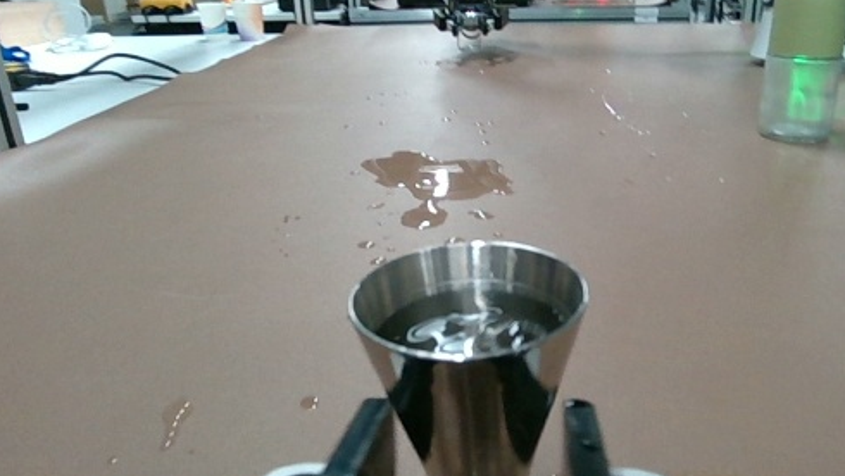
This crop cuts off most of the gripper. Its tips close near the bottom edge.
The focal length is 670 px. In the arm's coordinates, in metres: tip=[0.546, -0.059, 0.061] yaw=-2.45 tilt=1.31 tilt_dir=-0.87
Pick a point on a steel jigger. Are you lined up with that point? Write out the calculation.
Steel jigger: at (469, 380)
Going straight down, the gripper lands at: (477, 458)
Error right in the picture ≈ 0.004 m
Error up in the picture ≈ -0.040 m (measured in the arm's xy plane; from this camera angle, the point appears above the landing spot)
Picture right, in the arm's axes = (cos(yaw), sin(yaw)) = (cos(-2.45), sin(-2.45)) = (-0.770, -0.638)
Picture up, in the arm's axes = (-sin(yaw), cos(yaw)) = (0.638, -0.770)
Move = error right × picture right + error up × picture up = 0.004 × (-0.770, -0.638) + (-0.040) × (0.638, -0.770) = (-0.029, 0.028) m
Goal = tip + move = (0.546, -0.059) + (-0.029, 0.028) = (0.517, -0.031) m
Distance to move = √((-0.029)² + 0.028²) = 0.040 m
Lined up (within 0.02 m)? 0.040 ≥ 0.02, so no
